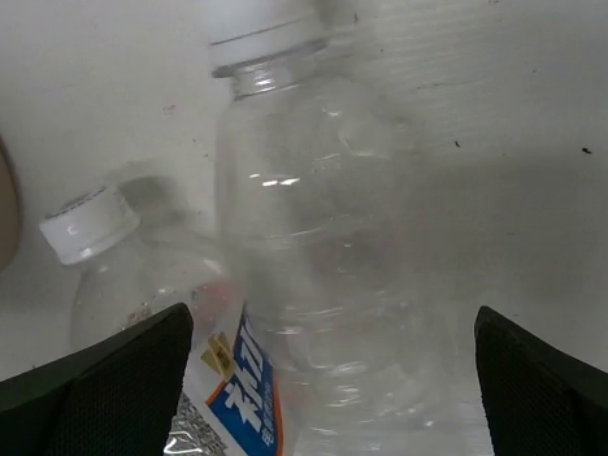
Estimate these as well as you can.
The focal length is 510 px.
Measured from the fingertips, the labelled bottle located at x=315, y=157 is 6.4 centimetres away.
